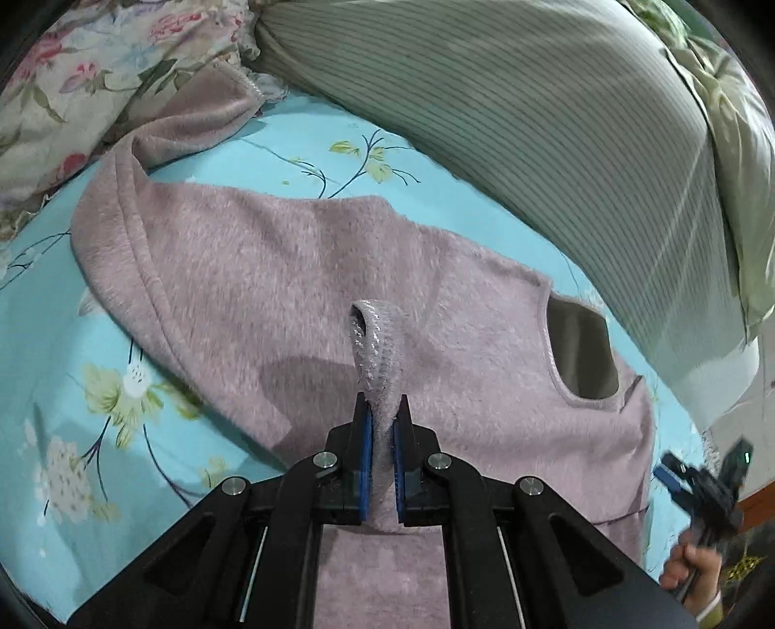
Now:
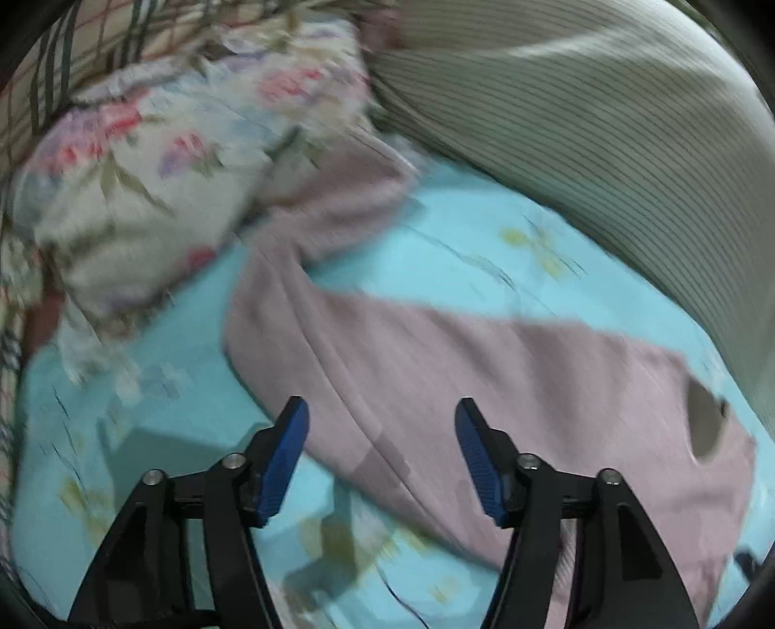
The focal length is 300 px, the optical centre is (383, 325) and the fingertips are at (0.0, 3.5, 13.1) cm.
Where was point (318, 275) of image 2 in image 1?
[154, 172]
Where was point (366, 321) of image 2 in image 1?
[179, 201]
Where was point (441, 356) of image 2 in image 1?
[233, 227]
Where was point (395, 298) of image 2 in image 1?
[207, 185]
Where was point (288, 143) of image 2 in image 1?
[160, 71]
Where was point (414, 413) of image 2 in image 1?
[195, 272]
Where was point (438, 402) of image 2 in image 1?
[219, 263]
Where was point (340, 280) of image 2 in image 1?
[170, 176]
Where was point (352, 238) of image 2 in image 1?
[189, 144]
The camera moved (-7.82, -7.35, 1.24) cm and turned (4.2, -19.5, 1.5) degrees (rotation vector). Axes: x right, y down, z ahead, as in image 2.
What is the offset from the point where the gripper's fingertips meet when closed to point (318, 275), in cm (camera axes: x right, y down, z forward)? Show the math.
In image 1: (154, 172)
Lens distortion: too large to triangulate
Depth ≈ 22.7 cm
Right of the camera ≈ -5.1 cm
Down from the camera ≈ -3.9 cm
Offset = (right, down, depth) - fingertips = (-5.1, -3.9, 22.7) - (0.0, 3.5, 13.1) = (-5.1, -7.4, 9.6) cm
Would the fingertips close on that exact spot? no
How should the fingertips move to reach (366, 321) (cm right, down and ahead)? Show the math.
In image 1: (179, 201)
Lens distortion: too large to triangulate
Depth ≈ 21.1 cm
Right of the camera = (x - centre x) × depth / focal length = (366 - 383) × 21.1 / 300 = -1.2 cm
Down from the camera = (y - centre y) × depth / focal length = (321 - 325) × 21.1 / 300 = -0.3 cm
Offset = (right, down, depth) - fingertips = (-1.2, -0.3, 21.1) - (0.0, 3.5, 13.1) = (-1.2, -3.8, 8.0) cm
Would the fingertips close on that exact spot? no
